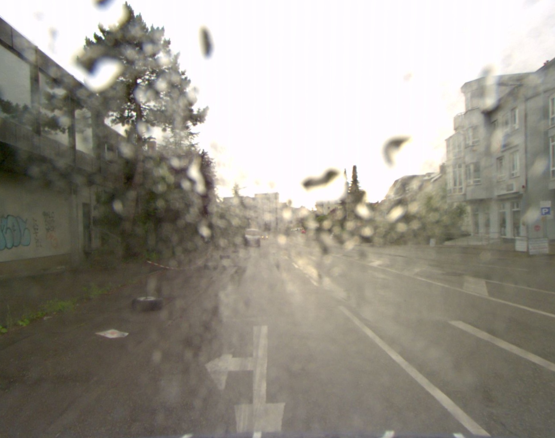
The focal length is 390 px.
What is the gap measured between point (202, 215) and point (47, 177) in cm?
1766

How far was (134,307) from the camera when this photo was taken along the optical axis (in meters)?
7.57

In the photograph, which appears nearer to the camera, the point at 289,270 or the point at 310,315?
the point at 310,315

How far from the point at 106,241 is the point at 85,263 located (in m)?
2.09

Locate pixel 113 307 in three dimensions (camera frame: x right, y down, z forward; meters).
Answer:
(-3.74, 2.03, 8.64)

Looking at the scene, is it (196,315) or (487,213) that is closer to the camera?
(196,315)

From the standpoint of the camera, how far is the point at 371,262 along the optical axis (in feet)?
63.8

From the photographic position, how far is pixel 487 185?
98.3 feet

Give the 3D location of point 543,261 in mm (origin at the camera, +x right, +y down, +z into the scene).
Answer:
(11181, 1824, 17055)

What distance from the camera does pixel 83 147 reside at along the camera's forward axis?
56.5ft

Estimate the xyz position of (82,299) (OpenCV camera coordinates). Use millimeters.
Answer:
(-4799, 1976, 9292)

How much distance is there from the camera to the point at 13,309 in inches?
302

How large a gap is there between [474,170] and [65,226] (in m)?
28.4

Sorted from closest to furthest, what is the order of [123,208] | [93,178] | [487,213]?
[93,178]
[123,208]
[487,213]

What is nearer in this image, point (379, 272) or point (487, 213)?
point (379, 272)

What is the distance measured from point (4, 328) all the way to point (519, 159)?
29.1 meters

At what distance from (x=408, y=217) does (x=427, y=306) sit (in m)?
43.4

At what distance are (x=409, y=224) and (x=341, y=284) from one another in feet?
129

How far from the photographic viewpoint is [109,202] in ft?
69.5

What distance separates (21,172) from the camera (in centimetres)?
1187

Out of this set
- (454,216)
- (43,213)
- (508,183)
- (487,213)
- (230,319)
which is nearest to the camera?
(230,319)

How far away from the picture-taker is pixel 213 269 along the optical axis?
55.0ft

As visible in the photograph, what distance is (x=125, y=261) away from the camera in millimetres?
18556
